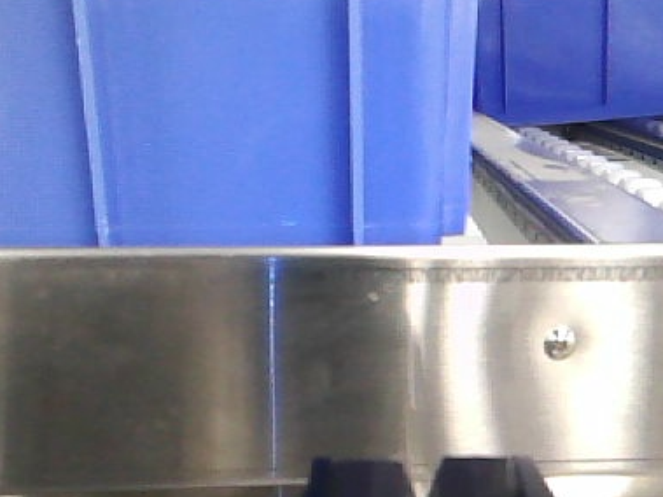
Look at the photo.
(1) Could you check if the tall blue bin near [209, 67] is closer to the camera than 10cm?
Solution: no
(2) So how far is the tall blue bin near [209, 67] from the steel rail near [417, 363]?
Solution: about 10cm
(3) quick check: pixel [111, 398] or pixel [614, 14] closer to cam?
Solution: pixel [111, 398]
